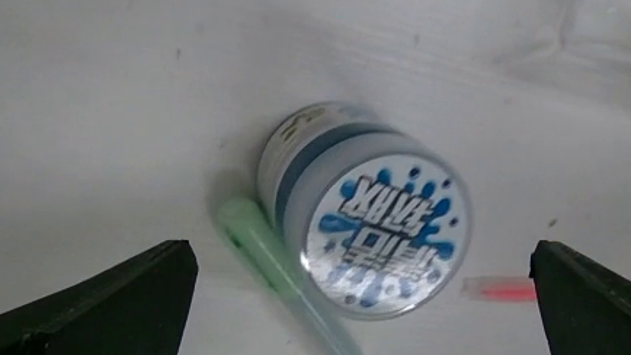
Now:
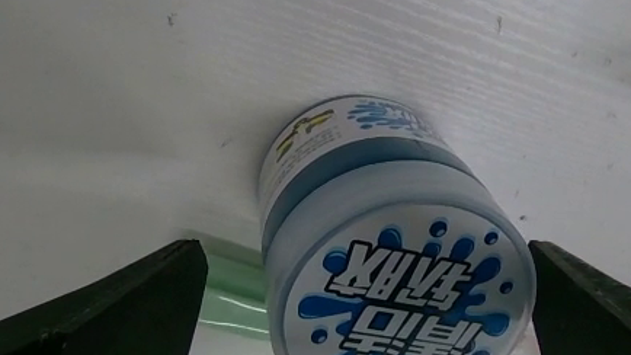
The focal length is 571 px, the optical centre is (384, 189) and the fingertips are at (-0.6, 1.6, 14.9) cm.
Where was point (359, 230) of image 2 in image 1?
[365, 169]
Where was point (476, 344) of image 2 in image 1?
[431, 265]
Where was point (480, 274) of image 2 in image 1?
[438, 210]
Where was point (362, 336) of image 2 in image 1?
[358, 251]
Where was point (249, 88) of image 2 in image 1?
[243, 100]
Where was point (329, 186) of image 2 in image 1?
[335, 147]
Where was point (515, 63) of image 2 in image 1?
[431, 68]
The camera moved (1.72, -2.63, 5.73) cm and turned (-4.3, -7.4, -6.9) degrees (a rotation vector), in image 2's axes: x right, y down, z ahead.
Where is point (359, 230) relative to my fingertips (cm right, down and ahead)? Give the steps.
In image 1: (365, 169)
Lens distortion: small
Corrected for the turn = (365, 169) rotated by (4.3, 7.4, 6.9) degrees = (444, 128)
Parallax in y = 128 - 230 = -102 px
Pixels from centre = 128 - 189 = -61 px
Depth = (focal length * move down - pixels from centre * move ahead) / parallax = (571 * (-2.63) - (-61) * 5.73) / (-102) = (-1501.73 - (-349.53)) / (-102) = -1152.2 / (-102) = 11.3 cm
Right of the camera = (x - centre x) * depth / focal length = (359 - 384) * 11.3 / 571 = -0.5 cm
Down from the camera = (y - centre y) * depth / focal length = (230 - 189) * 11.3 / 571 = 0.8 cm
Offset = (right, down, depth) - fingertips = (-0.5, 0.8, 11.3) - (-0.6, 1.6, 14.9) = (0.1, -0.8, -3.6) cm
Between the fingers? no
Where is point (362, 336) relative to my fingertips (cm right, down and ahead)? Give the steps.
In image 1: (358, 251)
Lens distortion: small
Corrected for the turn = (358, 251) rotated by (4.3, 7.4, 6.9) degrees = (427, 209)
Parallax in y = 209 - 336 = -127 px
Pixels from centre = 209 - 189 = 20 px
Depth = (focal length * move down - pixels from centre * move ahead) / parallax = (571 * (-2.63) - 20 * 5.73) / (-127) = (-1501.73 - 114.6) / (-127) = -1616.33 / (-127) = 12.7 cm
Right of the camera = (x - centre x) * depth / focal length = (362 - 384) * 12.7 / 571 = -0.5 cm
Down from the camera = (y - centre y) * depth / focal length = (336 - 189) * 12.7 / 571 = 3.3 cm
Offset = (right, down, depth) - fingertips = (-0.5, 3.3, 12.7) - (-0.6, 1.6, 14.9) = (0.1, 1.7, -2.2) cm
Between the fingers? maybe
